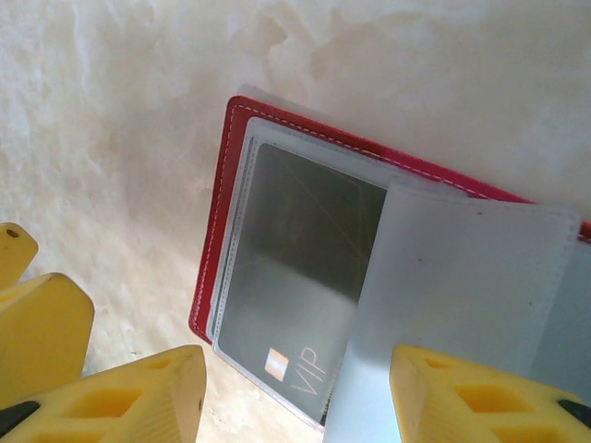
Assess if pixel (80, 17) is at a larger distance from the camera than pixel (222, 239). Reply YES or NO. YES
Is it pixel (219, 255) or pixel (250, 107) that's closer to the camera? pixel (250, 107)
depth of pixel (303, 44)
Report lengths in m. 0.112 meters
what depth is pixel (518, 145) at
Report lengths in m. 0.085 meters
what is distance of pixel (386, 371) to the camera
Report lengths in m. 0.109 meters
